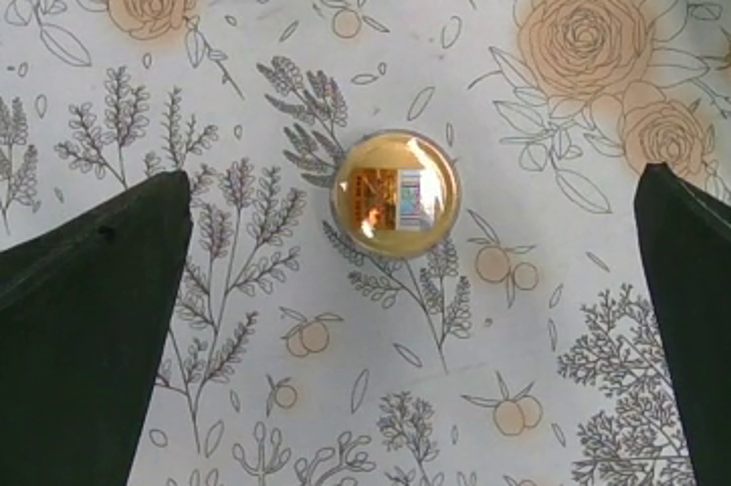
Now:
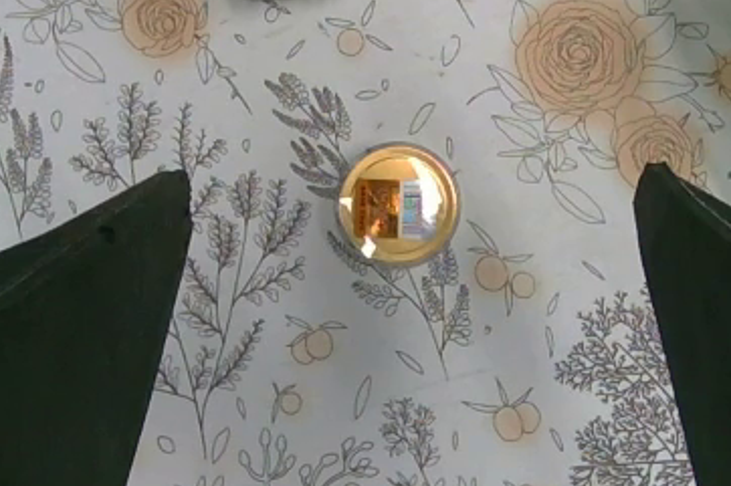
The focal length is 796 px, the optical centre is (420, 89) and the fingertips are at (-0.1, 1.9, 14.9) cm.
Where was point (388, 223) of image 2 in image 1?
[385, 213]
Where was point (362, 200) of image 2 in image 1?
[358, 190]
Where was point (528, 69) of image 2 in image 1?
[531, 52]
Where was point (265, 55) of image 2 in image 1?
[257, 37]
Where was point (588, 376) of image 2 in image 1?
[592, 369]
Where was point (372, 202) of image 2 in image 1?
[368, 192]
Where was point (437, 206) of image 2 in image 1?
[436, 196]
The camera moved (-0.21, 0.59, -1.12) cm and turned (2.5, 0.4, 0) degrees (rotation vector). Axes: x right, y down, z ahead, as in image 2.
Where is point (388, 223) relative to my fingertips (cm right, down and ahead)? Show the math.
Match in image 1: (385, 213)
Lens distortion: small
Without the rotation = (385, 213) rotated by (-2.5, -0.4, 0) degrees = (379, 249)
Disparity in y = 249 - 223 = 26 px
Pixels from centre = 249 - 89 = 160 px
Depth = (focal length * move down - pixels from centre * move ahead) / disparity = (796 * 0.59 - 160 * (-1.12)) / 26 = (469.64 - (-179.2)) / 26 = 648.84 / 26 = 25.0 cm
Right of the camera = (x - centre x) * depth / focal length = (388 - 420) * 25.0 / 796 = -1.0 cm
Down from the camera = (y - centre y) * depth / focal length = (223 - 89) * 25.0 / 796 = 4.2 cm
Offset = (right, down, depth) - fingertips = (-1.0, 4.2, 25.0) - (-0.1, 1.9, 14.9) = (-0.9, 2.3, 10.1) cm
Between the fingers? no
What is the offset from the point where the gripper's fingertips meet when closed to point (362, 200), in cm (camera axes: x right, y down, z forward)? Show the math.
Match in image 1: (358, 190)
Lens distortion: small
Without the rotation = (358, 190) rotated by (-2.5, -0.4, 0) degrees = (352, 226)
Disparity in y = 226 - 200 = 26 px
Pixels from centre = 226 - 89 = 137 px
Depth = (focal length * move down - pixels from centre * move ahead) / disparity = (796 * 0.59 - 137 * (-1.12)) / 26 = (469.64 - (-153.44)) / 26 = 623.08 / 26 = 24.0 cm
Right of the camera = (x - centre x) * depth / focal length = (362 - 420) * 24.0 / 796 = -1.7 cm
Down from the camera = (y - centre y) * depth / focal length = (200 - 89) * 24.0 / 796 = 3.3 cm
Offset = (right, down, depth) - fingertips = (-1.7, 3.3, 24.0) - (-0.1, 1.9, 14.9) = (-1.6, 1.4, 9.1) cm
Between the fingers? no
